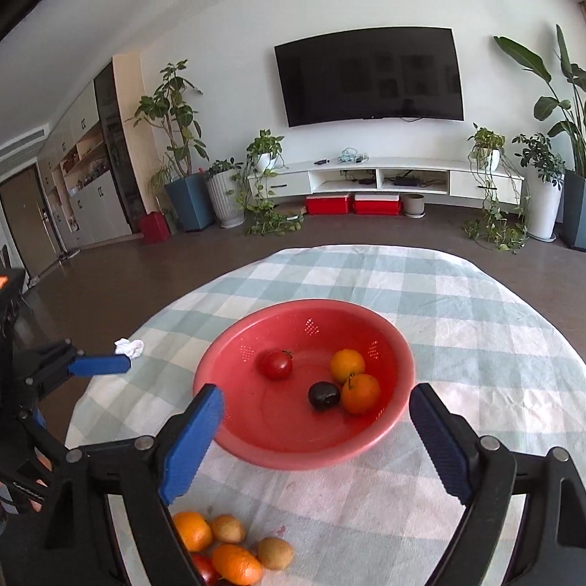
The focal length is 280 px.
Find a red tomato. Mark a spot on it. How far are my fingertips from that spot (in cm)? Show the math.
Where the fingertips would meet: pixel (317, 389), depth ≈ 12.9 cm
Red tomato: pixel (275, 365), depth ≈ 28.8 cm
Ahead = object depth - fingertip depth = 28.8 - 12.9 = 15.9 cm
Right of the fingertips ≈ -4.3 cm
Down from the fingertips ≈ 1.9 cm
Total distance = √(ahead² + right² + down²) = √(15.9² + (-4.3)² + 1.9²) = 16.6 cm
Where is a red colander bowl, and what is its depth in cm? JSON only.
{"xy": [270, 426], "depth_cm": 24.9}
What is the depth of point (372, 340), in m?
0.28
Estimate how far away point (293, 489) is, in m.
0.20
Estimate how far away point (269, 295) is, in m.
0.44
